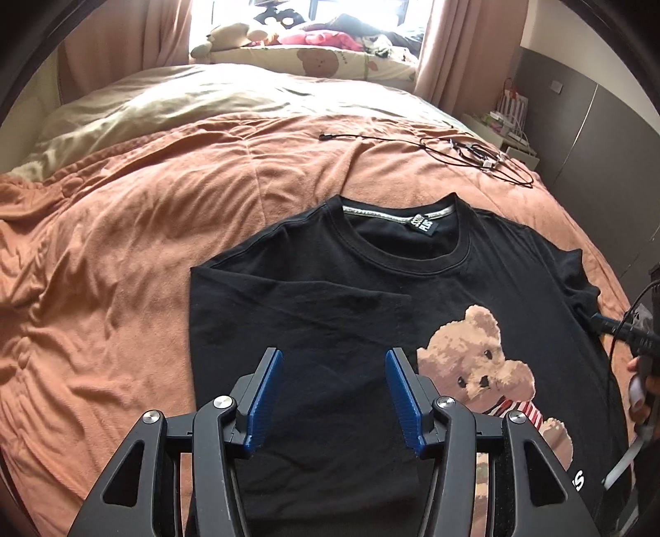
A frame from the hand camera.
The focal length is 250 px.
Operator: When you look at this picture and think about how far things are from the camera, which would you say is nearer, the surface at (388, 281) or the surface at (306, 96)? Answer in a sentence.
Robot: I'd say the surface at (388, 281).
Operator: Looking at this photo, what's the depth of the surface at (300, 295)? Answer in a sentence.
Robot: That's 8.8 in.
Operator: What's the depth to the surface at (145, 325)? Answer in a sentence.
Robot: The surface at (145, 325) sits about 7.8 in away.
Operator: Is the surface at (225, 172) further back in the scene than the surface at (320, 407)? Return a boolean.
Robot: True
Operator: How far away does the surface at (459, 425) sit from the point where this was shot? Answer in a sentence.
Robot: The depth is 2.4 in.
